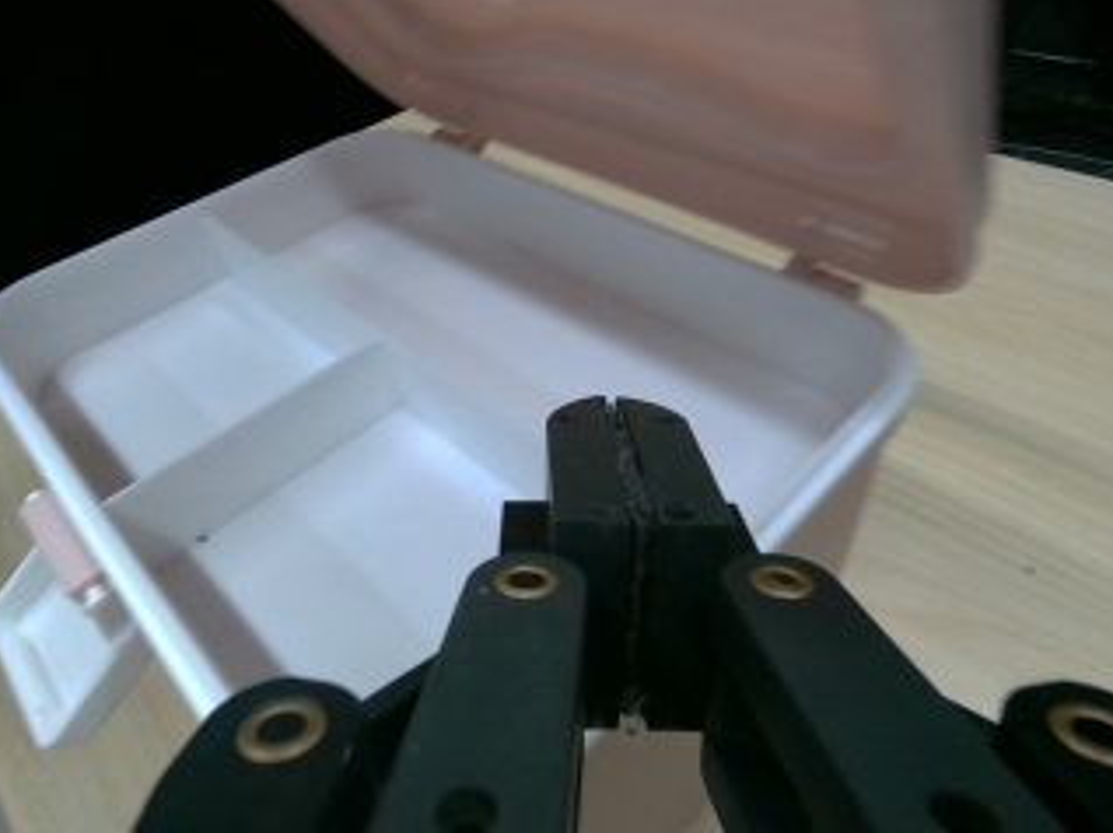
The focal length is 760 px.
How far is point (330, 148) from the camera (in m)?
0.270
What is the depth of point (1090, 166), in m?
1.582
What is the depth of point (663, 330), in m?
0.220
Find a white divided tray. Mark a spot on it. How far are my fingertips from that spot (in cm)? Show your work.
Where the fingertips would meet: pixel (604, 470), depth ≈ 11.2 cm
White divided tray: pixel (313, 509), depth ≈ 18.4 cm
Ahead = object depth - fingertip depth = 18.4 - 11.2 = 7.2 cm
Right of the fingertips ≈ -6.5 cm
Down from the fingertips ≈ 1.5 cm
Straight-line distance = sqrt(ahead^2 + right^2 + down^2) = sqrt(7.2^2 + (-6.5)^2 + 1.5^2) = 9.8 cm
